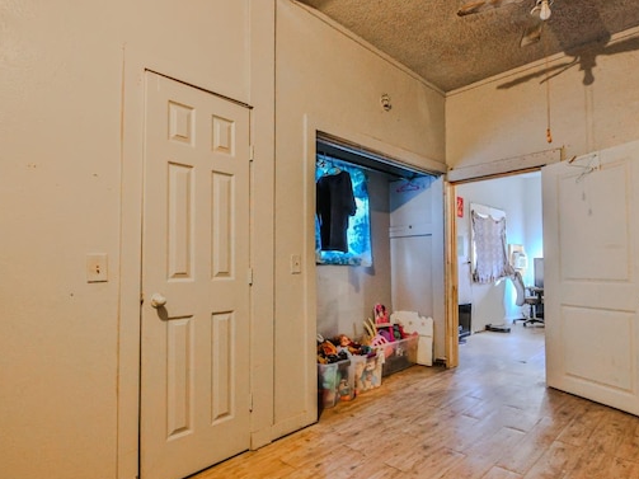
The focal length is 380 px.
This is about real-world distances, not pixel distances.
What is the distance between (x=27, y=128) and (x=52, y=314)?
2.57 feet

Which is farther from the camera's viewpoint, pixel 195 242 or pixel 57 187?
pixel 195 242

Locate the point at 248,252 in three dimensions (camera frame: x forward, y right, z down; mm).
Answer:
(2298, -422, 79)

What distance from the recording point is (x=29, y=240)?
1.64 m

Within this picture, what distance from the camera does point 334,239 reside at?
3.42m

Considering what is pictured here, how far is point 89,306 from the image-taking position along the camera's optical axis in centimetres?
175

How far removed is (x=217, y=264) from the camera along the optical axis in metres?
2.16

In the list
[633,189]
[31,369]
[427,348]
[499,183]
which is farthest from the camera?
[499,183]

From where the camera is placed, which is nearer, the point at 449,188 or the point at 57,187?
the point at 57,187

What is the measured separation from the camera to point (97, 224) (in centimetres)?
179

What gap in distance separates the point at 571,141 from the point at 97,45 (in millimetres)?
3508

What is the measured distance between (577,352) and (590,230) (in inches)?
39.6

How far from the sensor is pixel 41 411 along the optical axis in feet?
5.32

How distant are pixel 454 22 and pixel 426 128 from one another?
1069mm

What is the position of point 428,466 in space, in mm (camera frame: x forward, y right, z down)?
(1978, 595, 1234)

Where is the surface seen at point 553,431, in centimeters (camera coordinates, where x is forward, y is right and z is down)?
(236, 154, 126)

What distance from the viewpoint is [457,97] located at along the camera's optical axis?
13.1 ft

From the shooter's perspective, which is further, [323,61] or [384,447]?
[323,61]

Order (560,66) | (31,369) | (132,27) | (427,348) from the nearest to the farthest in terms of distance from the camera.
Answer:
(31,369)
(132,27)
(560,66)
(427,348)

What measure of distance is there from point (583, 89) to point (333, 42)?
85.8 inches

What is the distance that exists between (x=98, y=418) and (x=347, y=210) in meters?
2.41

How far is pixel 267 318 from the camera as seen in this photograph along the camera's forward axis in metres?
2.36

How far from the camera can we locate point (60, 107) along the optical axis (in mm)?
1740
